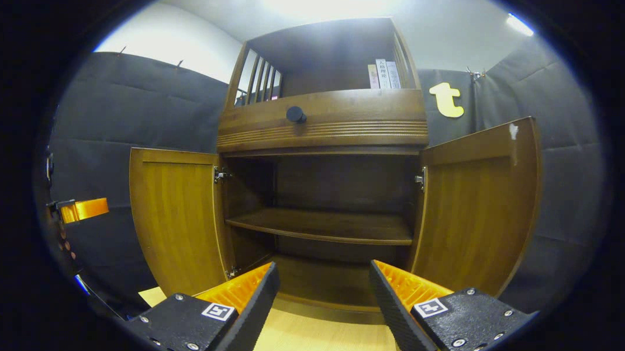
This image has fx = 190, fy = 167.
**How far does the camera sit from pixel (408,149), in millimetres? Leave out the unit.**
333

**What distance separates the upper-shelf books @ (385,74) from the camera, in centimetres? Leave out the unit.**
55

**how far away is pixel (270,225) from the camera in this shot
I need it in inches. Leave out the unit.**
19

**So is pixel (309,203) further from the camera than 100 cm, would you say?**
No

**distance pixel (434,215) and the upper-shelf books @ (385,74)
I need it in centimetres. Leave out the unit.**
58

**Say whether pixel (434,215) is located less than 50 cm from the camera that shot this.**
Yes

